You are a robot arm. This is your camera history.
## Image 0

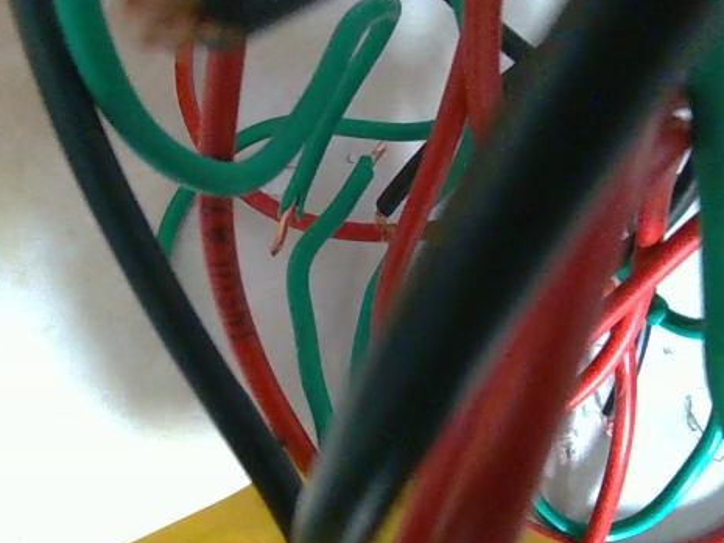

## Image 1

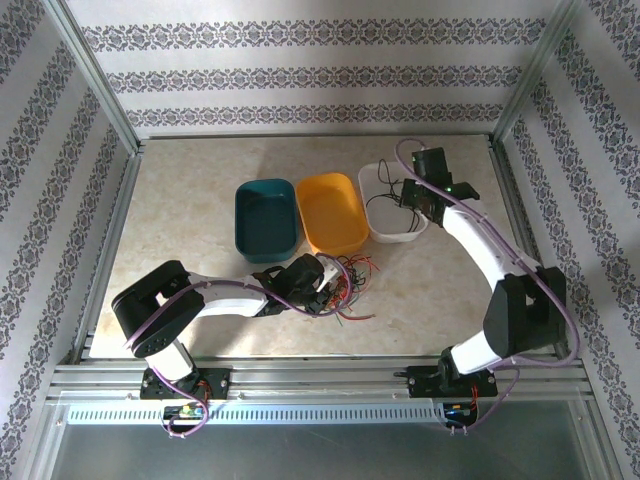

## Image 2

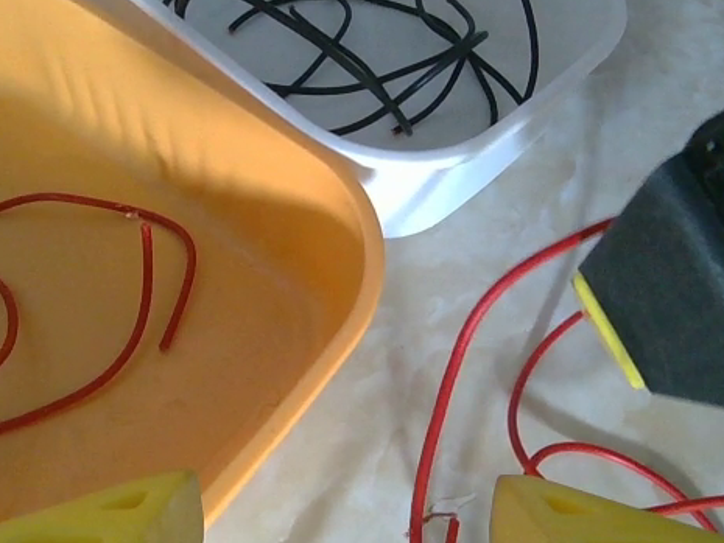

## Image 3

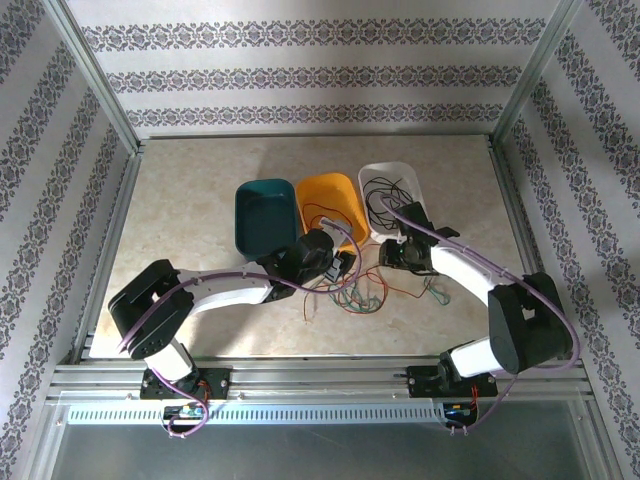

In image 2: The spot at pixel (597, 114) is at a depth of 308 millimetres.
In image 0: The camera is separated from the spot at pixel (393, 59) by 123 millimetres.
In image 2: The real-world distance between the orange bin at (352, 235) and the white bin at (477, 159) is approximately 53 millimetres.
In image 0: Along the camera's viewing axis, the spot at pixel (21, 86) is 107 millimetres out.
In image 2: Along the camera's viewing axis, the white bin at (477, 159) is 205 millimetres out.
